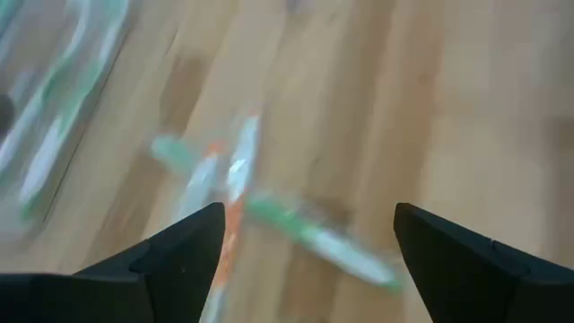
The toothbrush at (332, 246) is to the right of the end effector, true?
yes
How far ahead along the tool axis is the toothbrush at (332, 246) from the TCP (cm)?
6.6 cm
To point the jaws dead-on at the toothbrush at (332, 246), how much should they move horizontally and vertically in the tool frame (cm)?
1.8 cm right; 6.2 cm down
